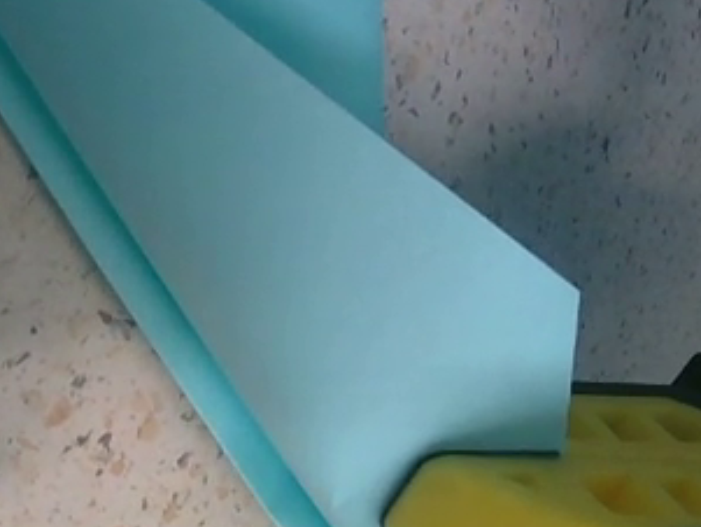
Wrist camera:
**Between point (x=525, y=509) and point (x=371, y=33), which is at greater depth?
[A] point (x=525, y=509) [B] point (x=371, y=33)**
B

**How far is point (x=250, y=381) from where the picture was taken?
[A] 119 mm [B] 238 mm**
A

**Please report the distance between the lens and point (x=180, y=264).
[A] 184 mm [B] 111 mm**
B

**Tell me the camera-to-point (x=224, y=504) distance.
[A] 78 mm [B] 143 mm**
B

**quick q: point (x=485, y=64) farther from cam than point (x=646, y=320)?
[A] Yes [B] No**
B

